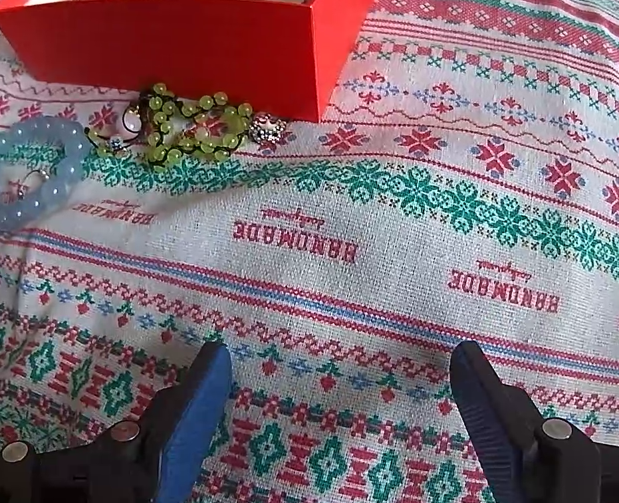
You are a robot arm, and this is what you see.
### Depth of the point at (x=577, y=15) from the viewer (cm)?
16.4 cm.

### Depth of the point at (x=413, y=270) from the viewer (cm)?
12.6 cm.

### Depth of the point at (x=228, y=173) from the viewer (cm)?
14.9 cm.

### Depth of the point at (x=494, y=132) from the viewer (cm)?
14.3 cm.

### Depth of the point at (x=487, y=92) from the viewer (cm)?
15.5 cm.

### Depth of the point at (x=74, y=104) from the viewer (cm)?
17.5 cm.

